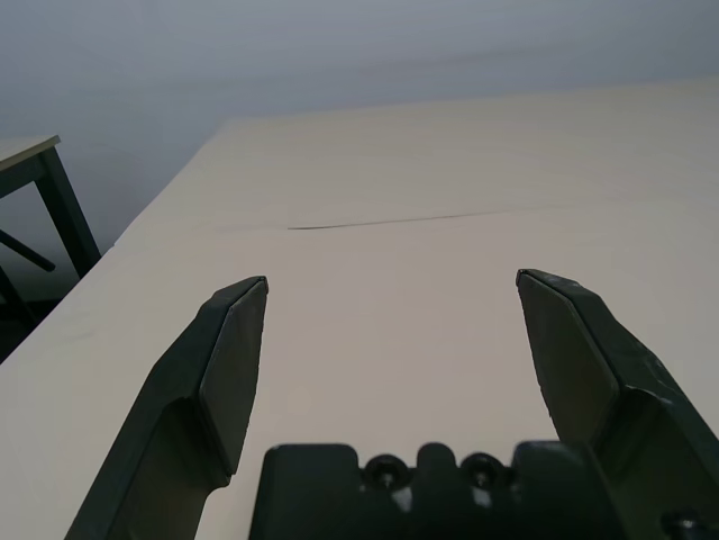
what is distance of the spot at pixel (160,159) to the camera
101.4 centimetres
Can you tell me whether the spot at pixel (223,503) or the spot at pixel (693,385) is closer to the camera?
the spot at pixel (223,503)
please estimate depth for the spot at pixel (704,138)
57.3 centimetres
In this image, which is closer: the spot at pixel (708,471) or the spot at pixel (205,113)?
the spot at pixel (708,471)
